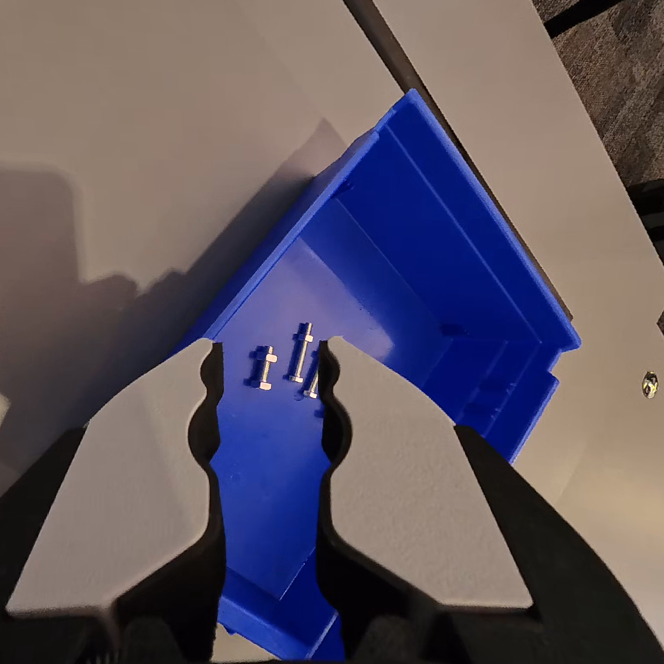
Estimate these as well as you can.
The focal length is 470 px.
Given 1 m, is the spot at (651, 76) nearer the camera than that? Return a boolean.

false

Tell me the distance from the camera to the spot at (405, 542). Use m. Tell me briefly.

0.071 m from the camera.

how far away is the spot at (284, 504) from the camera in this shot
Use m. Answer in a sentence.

It's roughly 0.343 m from the lens.

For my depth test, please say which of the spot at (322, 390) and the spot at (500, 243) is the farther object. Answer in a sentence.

The more distant is the spot at (500, 243).

